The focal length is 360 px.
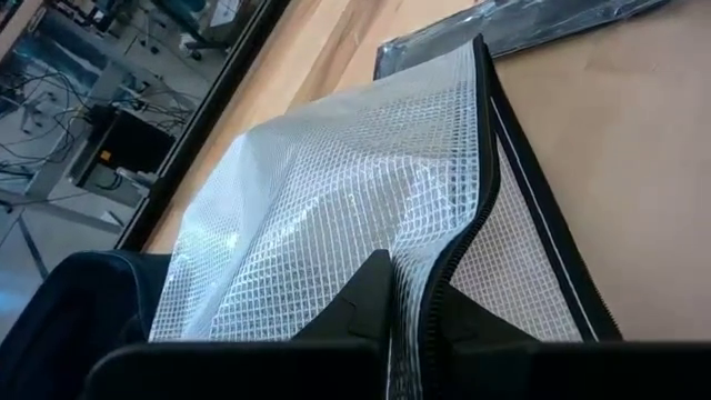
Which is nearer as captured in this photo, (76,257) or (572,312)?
(572,312)

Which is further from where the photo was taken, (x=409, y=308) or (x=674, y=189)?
(x=674, y=189)

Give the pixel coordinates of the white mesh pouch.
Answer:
[356,190]

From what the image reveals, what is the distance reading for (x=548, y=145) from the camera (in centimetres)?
20.1

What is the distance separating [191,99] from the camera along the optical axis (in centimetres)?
260.3

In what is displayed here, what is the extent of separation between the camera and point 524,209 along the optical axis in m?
0.19

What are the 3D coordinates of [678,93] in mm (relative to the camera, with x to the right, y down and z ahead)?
(159, -55, 177)

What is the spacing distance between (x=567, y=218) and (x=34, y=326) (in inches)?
15.01

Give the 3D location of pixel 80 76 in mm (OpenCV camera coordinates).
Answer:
(-1822, -833, 2329)

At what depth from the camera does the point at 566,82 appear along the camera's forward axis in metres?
0.21

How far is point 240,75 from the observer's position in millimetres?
410

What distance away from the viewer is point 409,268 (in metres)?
0.09

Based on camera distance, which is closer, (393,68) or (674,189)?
(674,189)

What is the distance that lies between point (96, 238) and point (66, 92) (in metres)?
0.99

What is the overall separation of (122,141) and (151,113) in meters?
0.54

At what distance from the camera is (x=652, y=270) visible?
0.16 metres

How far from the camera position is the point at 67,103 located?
2.31 m

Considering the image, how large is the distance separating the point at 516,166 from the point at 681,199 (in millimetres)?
73
